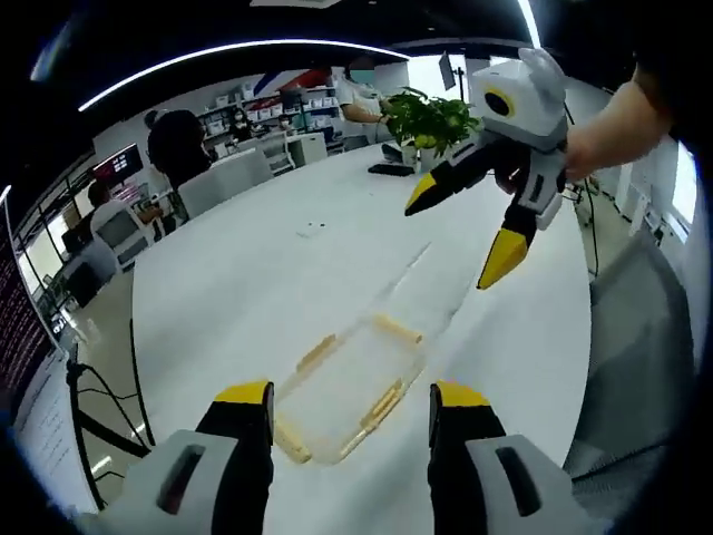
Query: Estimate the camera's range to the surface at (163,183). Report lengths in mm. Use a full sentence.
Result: The distance between the lens and the surface at (163,183) is 2159mm.
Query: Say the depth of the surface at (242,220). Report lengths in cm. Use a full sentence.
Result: In camera coordinates, the surface at (242,220) has a depth of 64.4cm.
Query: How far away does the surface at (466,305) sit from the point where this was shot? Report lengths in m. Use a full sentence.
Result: Relative to the camera, the surface at (466,305) sits at a depth of 0.303m.
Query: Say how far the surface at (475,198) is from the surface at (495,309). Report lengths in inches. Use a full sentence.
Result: The actual distance between the surface at (475,198) and the surface at (495,309) is close to 16.2in.
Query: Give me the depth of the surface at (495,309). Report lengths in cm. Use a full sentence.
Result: In this image, the depth of the surface at (495,309) is roughly 28.9cm.
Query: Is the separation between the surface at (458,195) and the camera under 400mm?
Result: No.
